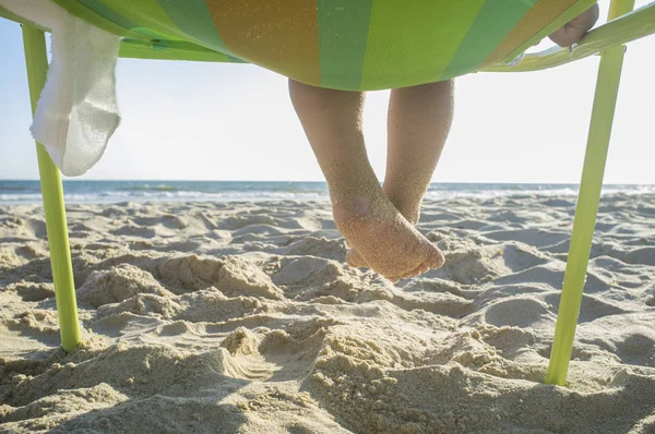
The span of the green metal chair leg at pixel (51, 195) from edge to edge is 2.0 centimetres.
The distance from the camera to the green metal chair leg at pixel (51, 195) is 73.1 centimetres.
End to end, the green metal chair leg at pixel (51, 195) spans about 38.0 centimetres.
